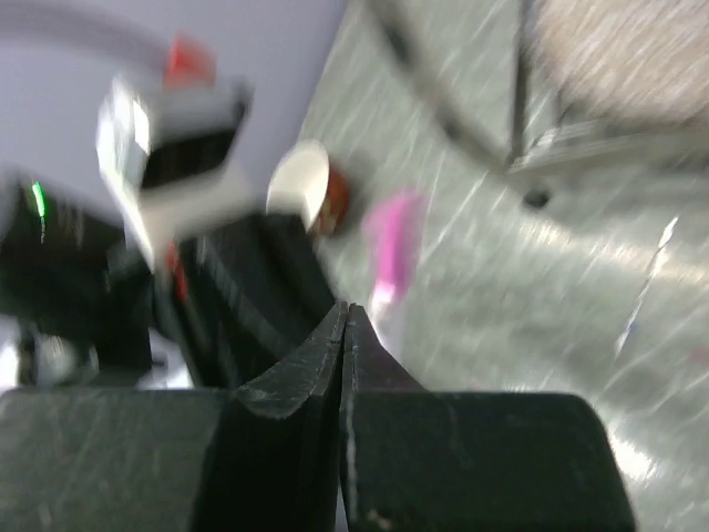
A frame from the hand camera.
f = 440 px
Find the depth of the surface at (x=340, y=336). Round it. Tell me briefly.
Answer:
4 in or so.
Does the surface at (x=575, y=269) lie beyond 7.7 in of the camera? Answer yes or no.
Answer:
Yes.
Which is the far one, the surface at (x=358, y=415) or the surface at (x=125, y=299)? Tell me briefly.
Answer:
Farther: the surface at (x=125, y=299)
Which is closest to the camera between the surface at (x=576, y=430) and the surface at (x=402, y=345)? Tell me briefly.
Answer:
The surface at (x=576, y=430) is closer.
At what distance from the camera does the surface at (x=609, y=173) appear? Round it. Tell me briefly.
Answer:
The depth is 13 in.
